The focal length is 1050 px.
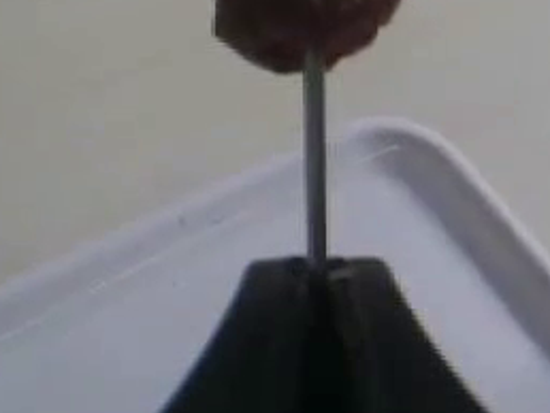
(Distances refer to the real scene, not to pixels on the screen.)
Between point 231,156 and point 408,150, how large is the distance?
0.06m

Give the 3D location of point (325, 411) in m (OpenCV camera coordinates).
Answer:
(0.005, 0.020, 0.109)

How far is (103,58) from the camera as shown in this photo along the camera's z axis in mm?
378

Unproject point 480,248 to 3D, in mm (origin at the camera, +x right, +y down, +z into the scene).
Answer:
(69, 14, 356)

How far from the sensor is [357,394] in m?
0.09

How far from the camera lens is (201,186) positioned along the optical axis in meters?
0.35

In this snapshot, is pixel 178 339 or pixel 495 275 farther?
pixel 495 275

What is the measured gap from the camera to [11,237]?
1.096 ft

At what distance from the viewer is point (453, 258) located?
35.2 centimetres

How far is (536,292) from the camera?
13.74 inches

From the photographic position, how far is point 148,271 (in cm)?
33.2

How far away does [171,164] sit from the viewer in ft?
1.17

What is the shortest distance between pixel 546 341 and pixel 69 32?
19.8 centimetres

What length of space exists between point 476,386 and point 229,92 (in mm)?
133

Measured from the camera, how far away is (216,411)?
0.282ft

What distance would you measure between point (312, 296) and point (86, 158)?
0.26 m

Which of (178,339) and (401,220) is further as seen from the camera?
(401,220)

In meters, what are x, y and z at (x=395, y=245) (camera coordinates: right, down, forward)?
(0.040, 0.013, 0.351)

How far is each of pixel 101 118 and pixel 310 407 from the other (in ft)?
0.88
